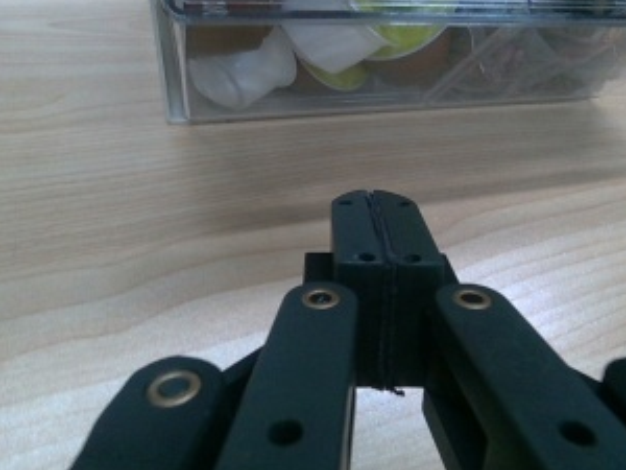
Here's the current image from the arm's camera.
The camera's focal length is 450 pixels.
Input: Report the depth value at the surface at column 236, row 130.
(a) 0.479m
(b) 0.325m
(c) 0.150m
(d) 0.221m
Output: d
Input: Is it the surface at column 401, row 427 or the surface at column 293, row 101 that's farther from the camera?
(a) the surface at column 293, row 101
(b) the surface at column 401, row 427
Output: a
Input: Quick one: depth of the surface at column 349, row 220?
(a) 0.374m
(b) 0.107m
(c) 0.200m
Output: b
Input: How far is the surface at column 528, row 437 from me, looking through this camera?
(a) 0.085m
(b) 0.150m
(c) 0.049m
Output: c
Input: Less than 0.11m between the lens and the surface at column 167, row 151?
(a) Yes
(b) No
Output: b
